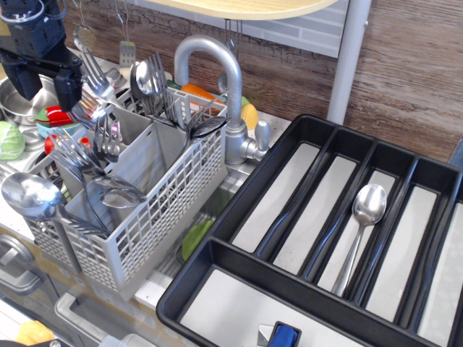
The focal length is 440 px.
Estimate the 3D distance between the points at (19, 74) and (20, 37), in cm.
5.8
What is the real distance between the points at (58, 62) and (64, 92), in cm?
3.4
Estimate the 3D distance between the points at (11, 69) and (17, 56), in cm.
1.5
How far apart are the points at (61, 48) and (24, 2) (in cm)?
6.1
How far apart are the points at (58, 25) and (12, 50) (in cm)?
5.2
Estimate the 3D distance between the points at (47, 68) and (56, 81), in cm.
2.3
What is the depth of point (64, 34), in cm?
45.4
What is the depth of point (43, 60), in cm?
43.3
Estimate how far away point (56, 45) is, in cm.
44.8
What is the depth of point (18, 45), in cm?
42.8
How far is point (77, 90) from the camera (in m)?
0.480
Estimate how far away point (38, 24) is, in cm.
41.4
